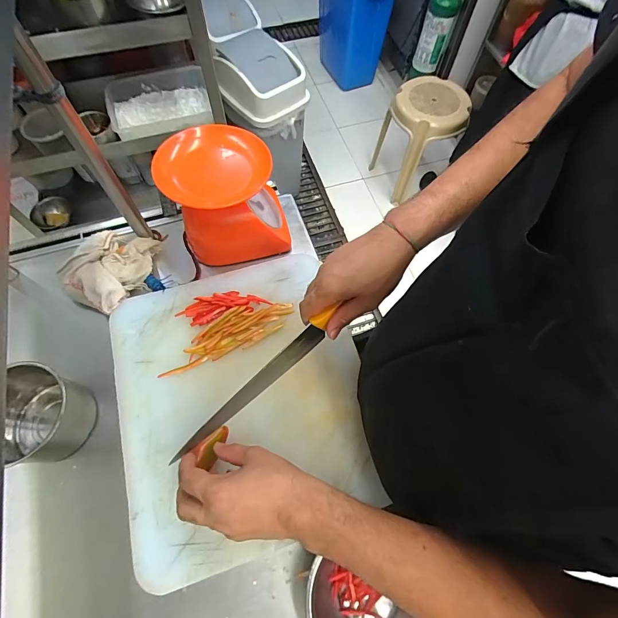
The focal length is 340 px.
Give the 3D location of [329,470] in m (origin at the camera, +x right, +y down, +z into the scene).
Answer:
(0.027, 0.211, 0.450)

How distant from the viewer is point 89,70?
1.198 metres

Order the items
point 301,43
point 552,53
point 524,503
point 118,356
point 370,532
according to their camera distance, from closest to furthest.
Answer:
point 524,503 < point 370,532 < point 118,356 < point 552,53 < point 301,43

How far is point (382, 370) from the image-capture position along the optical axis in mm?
347

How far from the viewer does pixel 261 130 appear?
50.35 inches

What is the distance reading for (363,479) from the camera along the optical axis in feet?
1.448

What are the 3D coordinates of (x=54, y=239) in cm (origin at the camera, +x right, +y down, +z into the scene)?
(-46.2, -12.5, 62.5)

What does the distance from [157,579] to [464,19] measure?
2.108 m

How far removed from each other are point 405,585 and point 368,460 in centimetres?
16.5

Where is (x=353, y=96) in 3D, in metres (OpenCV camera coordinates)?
(0.272, -1.301, 2.112)

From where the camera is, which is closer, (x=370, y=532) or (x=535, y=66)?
(x=370, y=532)

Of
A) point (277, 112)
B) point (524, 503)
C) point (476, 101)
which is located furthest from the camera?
point (476, 101)

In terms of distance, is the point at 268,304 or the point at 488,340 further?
the point at 268,304

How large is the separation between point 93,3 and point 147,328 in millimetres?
853

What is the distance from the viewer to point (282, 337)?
526 millimetres

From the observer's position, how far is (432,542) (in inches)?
11.96

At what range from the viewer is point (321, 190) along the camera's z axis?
1.802 metres

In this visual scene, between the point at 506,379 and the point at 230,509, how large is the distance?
27.8 cm

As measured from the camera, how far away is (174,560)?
40.4 cm

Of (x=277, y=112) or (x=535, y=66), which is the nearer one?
(x=535, y=66)

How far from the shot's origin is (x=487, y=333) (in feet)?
0.729

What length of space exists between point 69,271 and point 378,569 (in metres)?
0.583

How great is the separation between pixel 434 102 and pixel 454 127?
139mm
